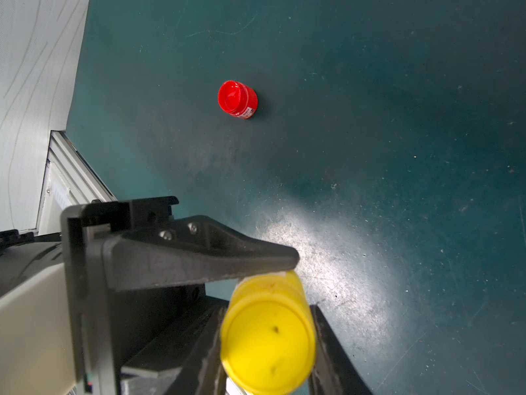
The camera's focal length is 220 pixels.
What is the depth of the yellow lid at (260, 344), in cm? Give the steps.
Physical size ≈ 3.2 cm
Edges: (221, 344), (315, 344)
Size in the image = 315 - 221 = 94 px
Distance from the camera = focal length × physical size / size in the image = 220 × 3.2 / 94 = 7.5 cm
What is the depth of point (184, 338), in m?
0.112
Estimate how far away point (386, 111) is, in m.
0.198
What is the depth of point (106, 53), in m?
0.389
